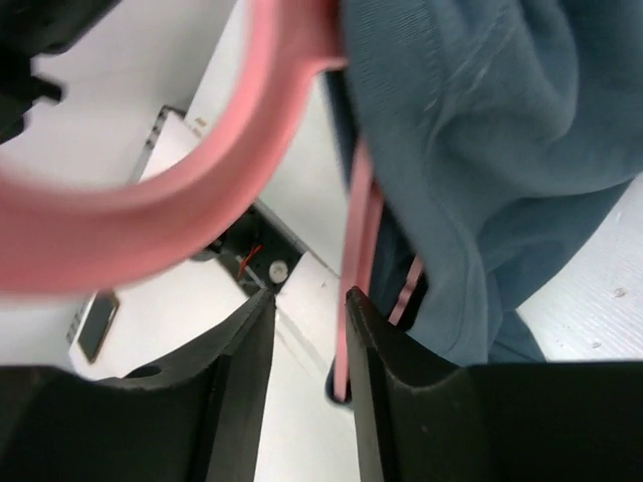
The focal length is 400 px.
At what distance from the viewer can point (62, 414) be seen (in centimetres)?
3.4

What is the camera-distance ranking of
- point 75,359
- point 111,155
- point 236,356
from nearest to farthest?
1. point 236,356
2. point 111,155
3. point 75,359

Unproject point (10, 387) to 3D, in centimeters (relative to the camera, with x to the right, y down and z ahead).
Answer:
(-2.7, 1.2, 3.4)

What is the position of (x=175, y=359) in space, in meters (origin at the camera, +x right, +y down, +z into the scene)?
(-0.032, 0.025, 0.084)

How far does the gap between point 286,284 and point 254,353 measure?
41.6 cm

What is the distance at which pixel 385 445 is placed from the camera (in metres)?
0.06

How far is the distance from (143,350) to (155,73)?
49.1cm

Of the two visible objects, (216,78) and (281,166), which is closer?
(281,166)

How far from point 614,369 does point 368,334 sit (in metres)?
0.07

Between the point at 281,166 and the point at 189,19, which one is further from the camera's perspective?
the point at 189,19

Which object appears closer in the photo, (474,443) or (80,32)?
(474,443)

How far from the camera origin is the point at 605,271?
31.8 cm

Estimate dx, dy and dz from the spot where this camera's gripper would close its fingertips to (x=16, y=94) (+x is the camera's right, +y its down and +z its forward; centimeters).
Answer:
(-11.9, -8.0, 1.0)

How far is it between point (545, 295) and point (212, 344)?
1.094 feet

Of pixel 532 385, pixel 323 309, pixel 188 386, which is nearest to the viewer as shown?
pixel 532 385

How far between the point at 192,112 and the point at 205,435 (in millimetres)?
682

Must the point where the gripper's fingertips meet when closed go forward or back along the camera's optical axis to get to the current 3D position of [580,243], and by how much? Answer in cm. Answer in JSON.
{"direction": "forward", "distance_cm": 16.6}

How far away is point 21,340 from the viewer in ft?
2.79

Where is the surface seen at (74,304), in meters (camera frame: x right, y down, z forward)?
(-0.554, 0.135, 0.876)

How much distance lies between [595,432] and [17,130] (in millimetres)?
238

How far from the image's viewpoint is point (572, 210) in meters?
0.30

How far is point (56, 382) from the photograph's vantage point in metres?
0.03

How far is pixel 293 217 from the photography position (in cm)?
52.1

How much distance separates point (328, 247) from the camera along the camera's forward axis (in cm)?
48.6

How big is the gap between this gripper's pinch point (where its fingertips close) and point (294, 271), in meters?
0.36

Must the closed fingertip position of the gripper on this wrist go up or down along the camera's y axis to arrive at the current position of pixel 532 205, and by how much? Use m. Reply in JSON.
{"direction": "up", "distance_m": 0.049}

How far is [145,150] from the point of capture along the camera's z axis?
747 mm
